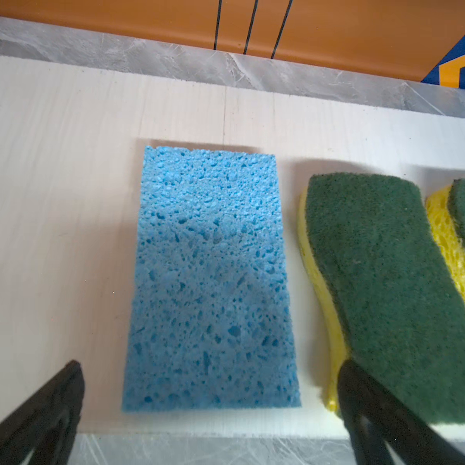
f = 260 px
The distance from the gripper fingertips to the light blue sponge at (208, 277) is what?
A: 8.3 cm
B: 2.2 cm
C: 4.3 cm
C
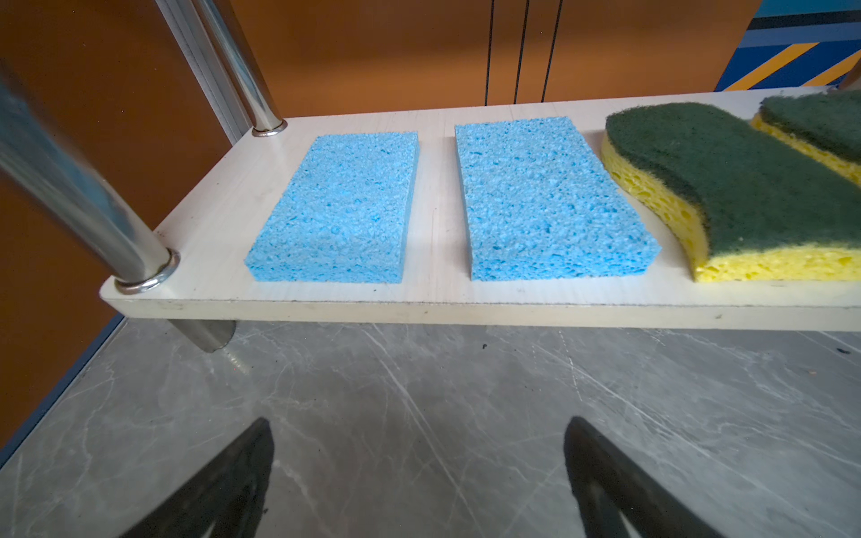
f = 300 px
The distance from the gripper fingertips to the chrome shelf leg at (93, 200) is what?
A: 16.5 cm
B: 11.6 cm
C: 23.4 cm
A
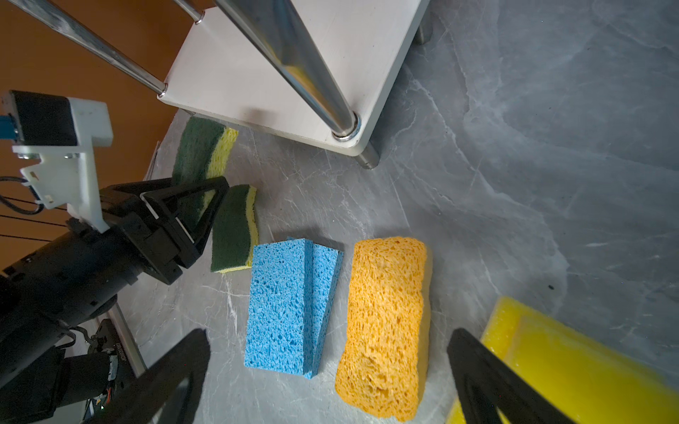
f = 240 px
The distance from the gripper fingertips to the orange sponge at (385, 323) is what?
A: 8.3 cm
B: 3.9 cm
A
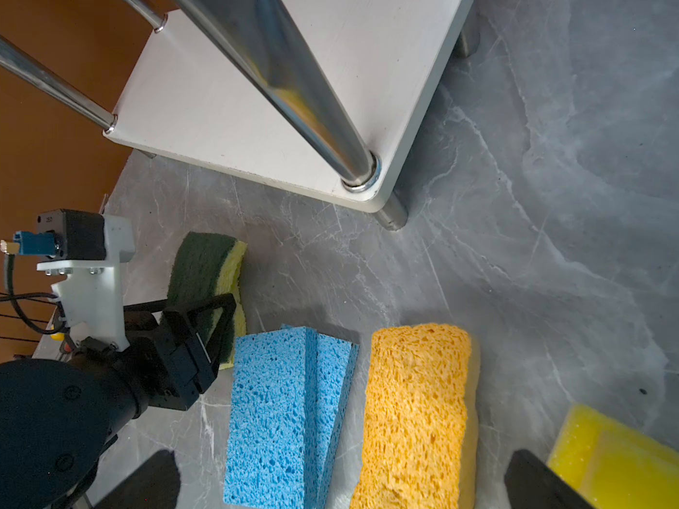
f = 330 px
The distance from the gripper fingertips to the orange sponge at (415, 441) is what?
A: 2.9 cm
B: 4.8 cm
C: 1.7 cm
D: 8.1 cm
D
